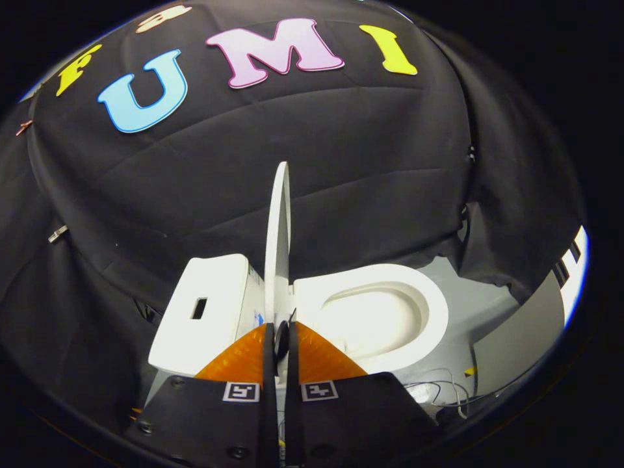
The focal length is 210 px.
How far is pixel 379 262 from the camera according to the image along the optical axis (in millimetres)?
1005

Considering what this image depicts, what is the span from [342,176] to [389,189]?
0.679 ft

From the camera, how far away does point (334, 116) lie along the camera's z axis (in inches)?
22.30

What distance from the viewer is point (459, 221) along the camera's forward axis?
97.6cm

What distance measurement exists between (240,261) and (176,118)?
1.758ft

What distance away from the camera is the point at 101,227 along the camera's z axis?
0.55 meters

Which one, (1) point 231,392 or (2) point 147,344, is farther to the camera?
(2) point 147,344

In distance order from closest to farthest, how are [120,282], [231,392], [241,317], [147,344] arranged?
[231,392] < [241,317] < [120,282] < [147,344]

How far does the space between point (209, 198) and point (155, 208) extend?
0.703 ft

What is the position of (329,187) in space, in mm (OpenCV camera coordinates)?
(64, -182, 717)

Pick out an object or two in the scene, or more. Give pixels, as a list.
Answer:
- grey panel (516,341)
- thin white lid (279,234)

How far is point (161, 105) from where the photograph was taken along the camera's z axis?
403mm

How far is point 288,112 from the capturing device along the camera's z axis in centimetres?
53.3

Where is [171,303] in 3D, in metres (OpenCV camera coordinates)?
(-0.327, 0.189, 0.401)

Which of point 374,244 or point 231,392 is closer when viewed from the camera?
point 231,392

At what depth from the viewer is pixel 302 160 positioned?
2.093ft

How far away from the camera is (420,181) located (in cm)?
77.4

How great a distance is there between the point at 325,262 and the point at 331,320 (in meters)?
0.41
